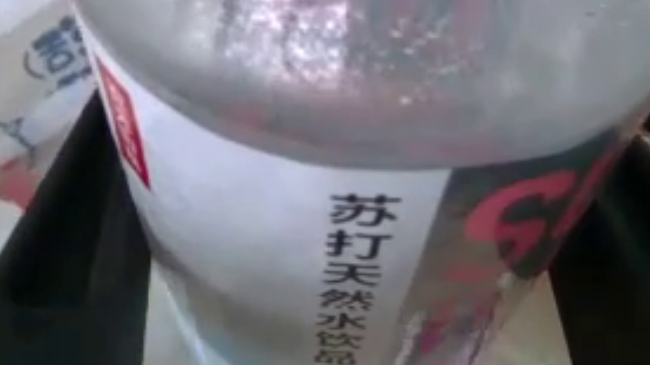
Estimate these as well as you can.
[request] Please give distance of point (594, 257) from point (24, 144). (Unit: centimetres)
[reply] 37.6 centimetres
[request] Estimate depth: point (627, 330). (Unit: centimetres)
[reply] 8.7 centimetres
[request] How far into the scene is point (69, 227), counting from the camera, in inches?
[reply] 3.6 inches
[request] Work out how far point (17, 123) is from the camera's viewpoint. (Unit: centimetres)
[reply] 41.1 centimetres
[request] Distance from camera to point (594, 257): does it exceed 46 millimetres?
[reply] yes
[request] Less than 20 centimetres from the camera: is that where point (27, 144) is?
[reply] no
